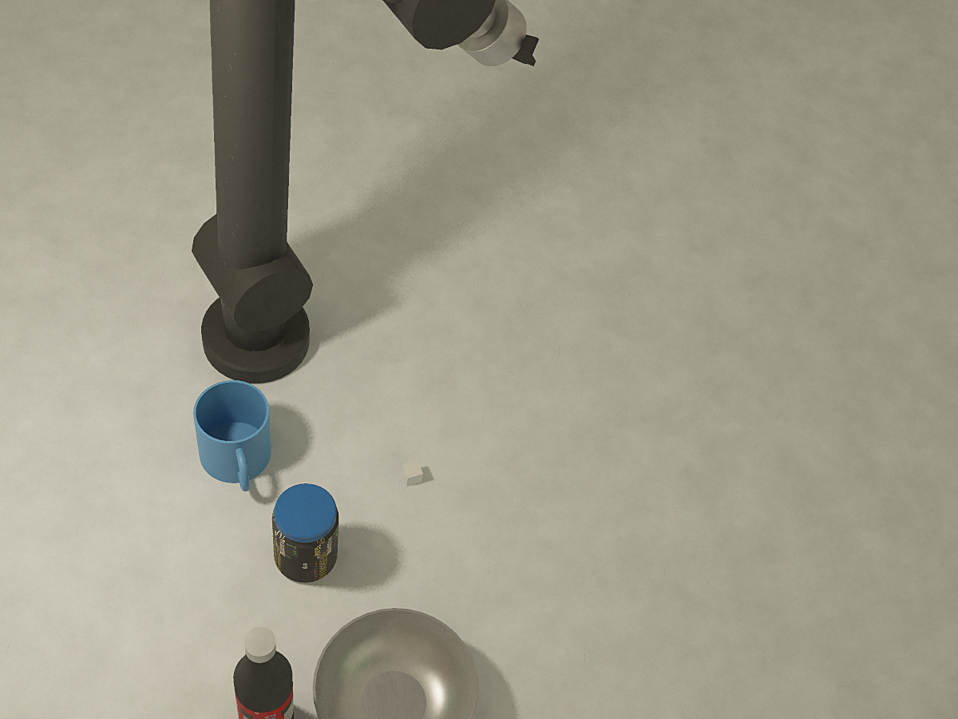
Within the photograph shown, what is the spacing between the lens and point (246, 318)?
1.516 metres

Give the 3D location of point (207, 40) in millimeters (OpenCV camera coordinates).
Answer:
(-436, -513, 1996)

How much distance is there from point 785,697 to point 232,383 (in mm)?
762

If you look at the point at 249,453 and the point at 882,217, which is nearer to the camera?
the point at 249,453

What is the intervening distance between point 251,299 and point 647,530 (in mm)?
574

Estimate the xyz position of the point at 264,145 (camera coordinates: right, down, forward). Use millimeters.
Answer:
(-229, -228, 1327)

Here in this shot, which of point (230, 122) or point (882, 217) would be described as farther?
point (882, 217)

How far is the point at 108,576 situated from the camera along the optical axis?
146.2 centimetres

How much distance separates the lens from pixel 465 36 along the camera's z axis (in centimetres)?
136.9

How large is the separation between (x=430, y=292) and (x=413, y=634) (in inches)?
20.54

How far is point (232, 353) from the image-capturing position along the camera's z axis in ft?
5.307

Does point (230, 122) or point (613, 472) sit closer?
point (230, 122)

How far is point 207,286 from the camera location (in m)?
1.718

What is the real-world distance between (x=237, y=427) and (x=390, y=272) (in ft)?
1.082

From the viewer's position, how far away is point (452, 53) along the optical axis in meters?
2.044

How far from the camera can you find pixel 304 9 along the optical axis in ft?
6.774

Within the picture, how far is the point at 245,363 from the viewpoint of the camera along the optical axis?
161.1 centimetres
